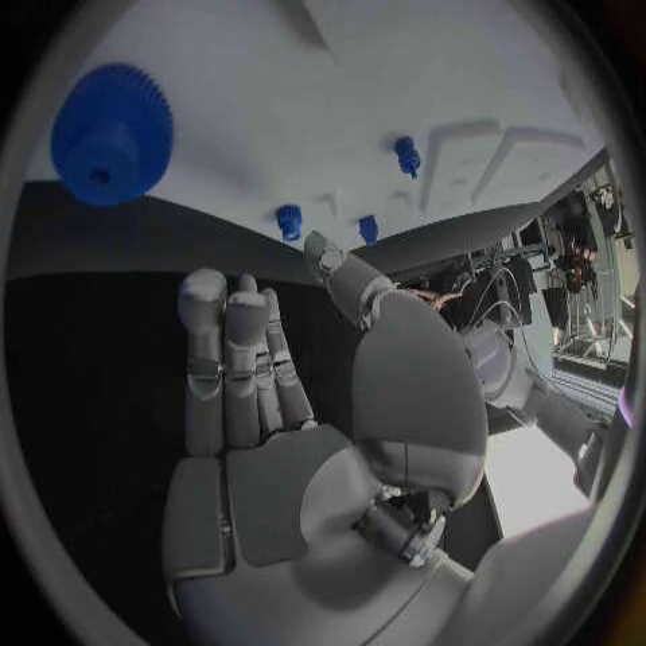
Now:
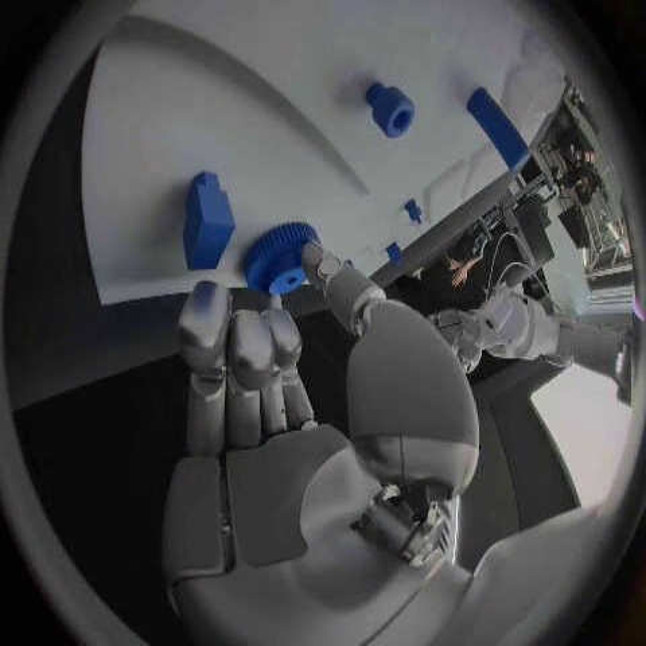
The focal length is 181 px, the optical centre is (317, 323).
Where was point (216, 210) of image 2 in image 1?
moved
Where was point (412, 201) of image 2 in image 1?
[410, 139]
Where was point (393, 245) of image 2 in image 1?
[369, 219]
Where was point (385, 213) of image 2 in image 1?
[360, 138]
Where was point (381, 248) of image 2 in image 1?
[351, 214]
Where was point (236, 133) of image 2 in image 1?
out of view
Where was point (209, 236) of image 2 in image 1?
moved
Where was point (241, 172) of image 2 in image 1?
out of view
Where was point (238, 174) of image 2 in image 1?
out of view
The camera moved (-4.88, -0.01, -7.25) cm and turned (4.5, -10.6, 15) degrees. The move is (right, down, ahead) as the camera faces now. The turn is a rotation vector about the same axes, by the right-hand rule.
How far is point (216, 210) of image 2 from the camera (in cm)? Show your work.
In image 1: it moved, so can't triangulate
Depth by eye ≈ 5.1 cm
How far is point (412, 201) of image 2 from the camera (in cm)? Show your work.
In image 1: (410, 139)
Lens distortion: too large to triangulate
Depth by eye ≈ 15.5 cm
